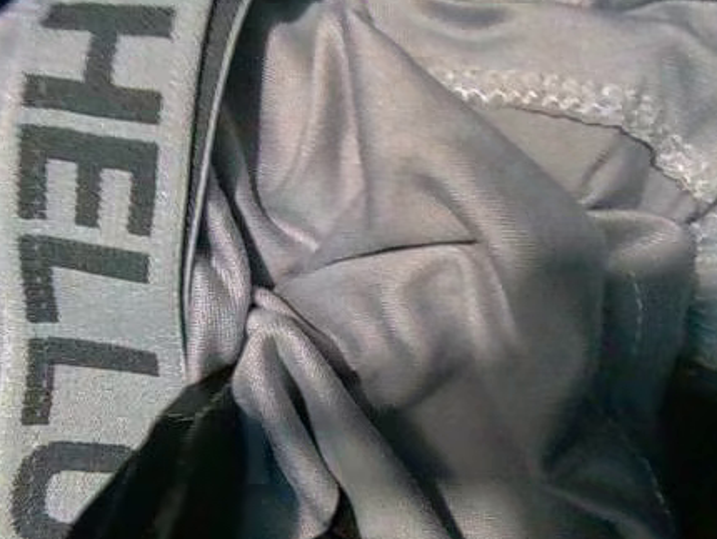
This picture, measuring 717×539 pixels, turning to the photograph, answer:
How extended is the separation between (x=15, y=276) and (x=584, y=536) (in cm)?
9.1

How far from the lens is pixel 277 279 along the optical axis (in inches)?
4.11

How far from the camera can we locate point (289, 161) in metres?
0.103

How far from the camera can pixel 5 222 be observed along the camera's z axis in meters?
0.103

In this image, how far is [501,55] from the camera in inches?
4.05

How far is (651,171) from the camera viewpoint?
0.334 feet

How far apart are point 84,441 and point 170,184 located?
0.040 m

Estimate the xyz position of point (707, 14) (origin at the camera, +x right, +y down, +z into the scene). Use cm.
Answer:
(5.5, -4.0, 10.7)

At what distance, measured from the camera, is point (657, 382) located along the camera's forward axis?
0.101 metres

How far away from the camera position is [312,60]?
10.2 cm

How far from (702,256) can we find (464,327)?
39 millimetres

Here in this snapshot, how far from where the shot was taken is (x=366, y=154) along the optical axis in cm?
9.9

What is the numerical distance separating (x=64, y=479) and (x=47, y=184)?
4.3cm

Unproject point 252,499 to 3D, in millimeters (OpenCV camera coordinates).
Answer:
(-16, 34, 100)

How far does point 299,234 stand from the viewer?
105mm

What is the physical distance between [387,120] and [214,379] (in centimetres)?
4.5

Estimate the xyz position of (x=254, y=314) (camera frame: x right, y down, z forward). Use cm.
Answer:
(-1.5, 0.7, 10.1)

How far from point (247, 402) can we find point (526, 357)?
0.133 ft
